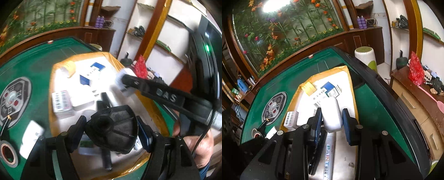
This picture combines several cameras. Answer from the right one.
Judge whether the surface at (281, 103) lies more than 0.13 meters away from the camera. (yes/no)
yes
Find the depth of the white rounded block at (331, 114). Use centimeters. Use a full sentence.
In camera coordinates, the white rounded block at (331, 114) has a depth of 10.7 centimeters.
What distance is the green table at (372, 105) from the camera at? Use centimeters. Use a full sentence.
From where the picture was taken, the green table at (372, 105) is about 18.6 centimeters away.
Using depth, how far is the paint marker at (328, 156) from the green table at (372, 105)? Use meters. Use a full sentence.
The green table at (372, 105) lies at a distance from the paint marker at (328, 156) of about 0.147 meters.
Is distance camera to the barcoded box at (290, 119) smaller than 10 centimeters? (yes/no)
no
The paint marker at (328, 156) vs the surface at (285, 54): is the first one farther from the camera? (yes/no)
no
